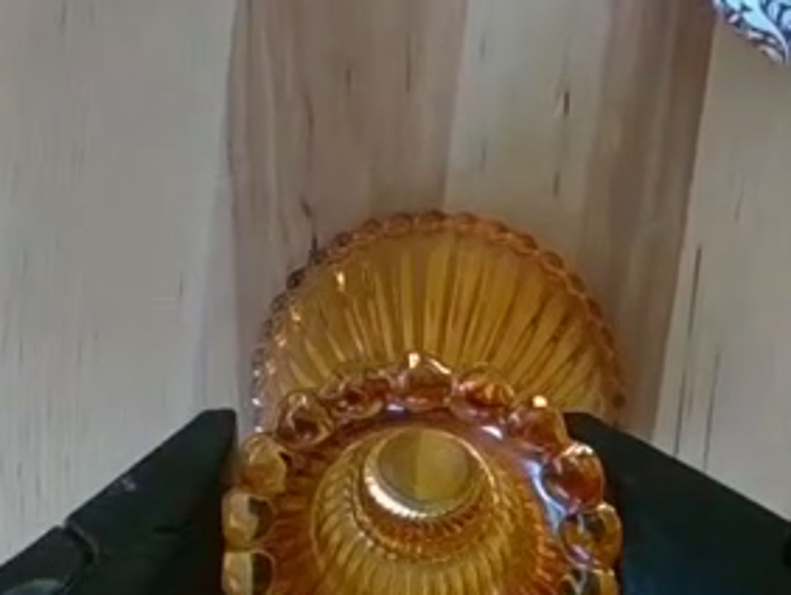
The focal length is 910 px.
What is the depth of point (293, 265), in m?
0.16
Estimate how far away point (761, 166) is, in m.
0.15
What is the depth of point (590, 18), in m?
0.15
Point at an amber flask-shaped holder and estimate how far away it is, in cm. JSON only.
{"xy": [427, 408], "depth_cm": 9.1}
